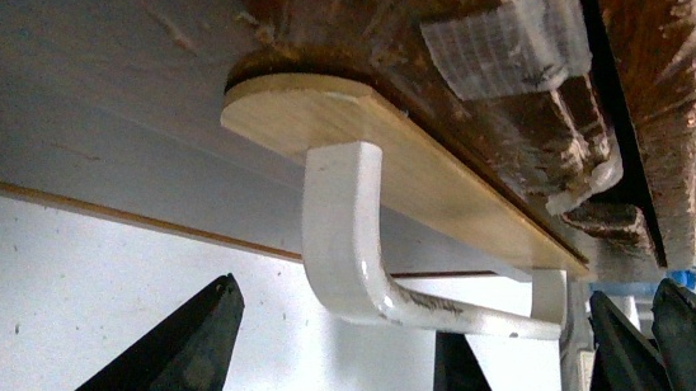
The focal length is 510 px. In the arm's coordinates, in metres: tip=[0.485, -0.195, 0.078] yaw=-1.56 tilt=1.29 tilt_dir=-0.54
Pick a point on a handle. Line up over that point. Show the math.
Handle: at (353, 269)
Going straight down, the gripper lands at: (5, 323)
Gap right in the picture ≈ -0.026 m, after correcting for the viewing angle (in raw pixels, the point is right of the landing spot)
Gap up in the picture ≈ -0.004 m
Picture right, in the arm's axes = (cos(yaw), sin(yaw)) = (cos(-1.56), sin(-1.56)) = (0.011, -1.000)
Picture up, in the arm's axes = (-sin(yaw), cos(yaw)) = (1.000, 0.011)
Move = gap right * picture right + gap up * picture up = -0.026 * (0.011, -1.000) + (-0.004) * (1.000, 0.011) = (-0.004, 0.026) m
Target = tip + move = (0.485, -0.195) + (-0.004, 0.026) = (0.481, -0.169) m
Distance to move = sqrt((-0.004)^2 + 0.026^2) = 0.026 m
Already lined up (within 0.02 m)? 0.026 >= 0.02, so no
